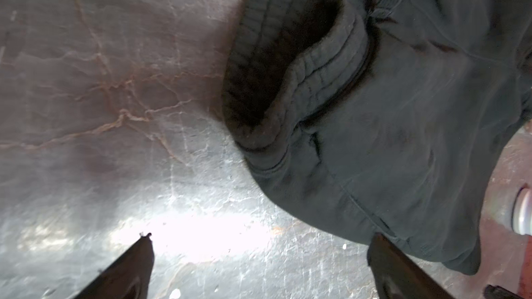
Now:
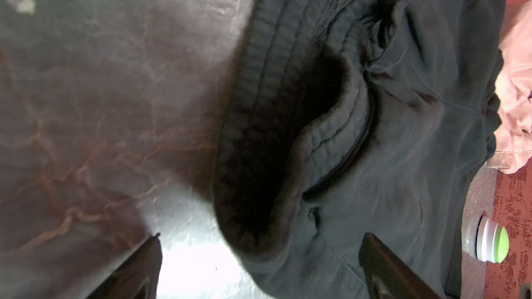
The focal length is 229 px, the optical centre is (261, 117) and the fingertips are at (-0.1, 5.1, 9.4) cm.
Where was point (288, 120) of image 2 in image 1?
[290, 56]
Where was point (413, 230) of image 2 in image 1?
[420, 171]
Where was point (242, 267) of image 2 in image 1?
[251, 175]
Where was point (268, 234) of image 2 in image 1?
[261, 124]
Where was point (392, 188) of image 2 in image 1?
[395, 128]
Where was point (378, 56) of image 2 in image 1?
out of view
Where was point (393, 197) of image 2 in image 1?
[395, 136]
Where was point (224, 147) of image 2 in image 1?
[230, 67]
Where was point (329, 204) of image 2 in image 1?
[325, 128]
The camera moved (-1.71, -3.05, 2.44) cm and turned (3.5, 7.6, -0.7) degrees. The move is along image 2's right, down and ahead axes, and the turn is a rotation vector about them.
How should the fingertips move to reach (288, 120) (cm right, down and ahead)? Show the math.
In image 1: (290, 56)
Lens distortion: small, but non-square pixels can throw off triangulation
Estimated depth ≈ 13.7 cm
Right of the camera = (x - centre x) * depth / focal length = (288 - 261) * 13.7 / 229 = 1.6 cm
Down from the camera = (y - centre y) * depth / focal length = (120 - 117) * 13.7 / 229 = 0.2 cm
Offset = (right, down, depth) - fingertips = (1.6, 0.2, 13.7) - (-0.1, 5.1, 9.4) = (1.7, -4.9, 4.3) cm
If I closed now, would that point be between the fingertips? no
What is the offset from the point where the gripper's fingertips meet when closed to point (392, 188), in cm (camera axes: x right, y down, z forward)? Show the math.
In image 1: (395, 128)
Lens distortion: small, but non-square pixels can throw off triangulation
Estimated depth ≈ 17.4 cm
Right of the camera ≈ 10.0 cm
Down from the camera ≈ 5.1 cm
Offset = (right, down, depth) - fingertips = (10.0, 5.1, 17.4) - (-0.1, 5.1, 9.4) = (10.1, 0.0, 8.0) cm
If I closed now, would that point be between the fingertips? no
